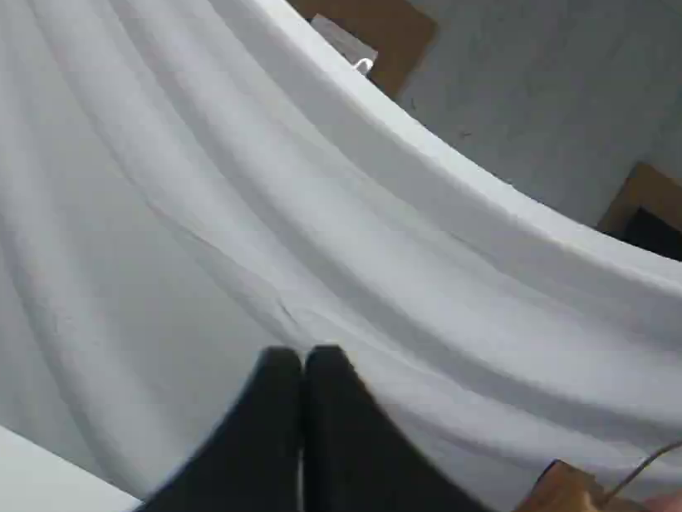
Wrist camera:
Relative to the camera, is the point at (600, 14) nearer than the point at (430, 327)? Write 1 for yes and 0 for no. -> 0
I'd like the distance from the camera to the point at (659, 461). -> approximately 1202 mm
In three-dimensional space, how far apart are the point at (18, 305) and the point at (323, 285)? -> approximately 461 mm
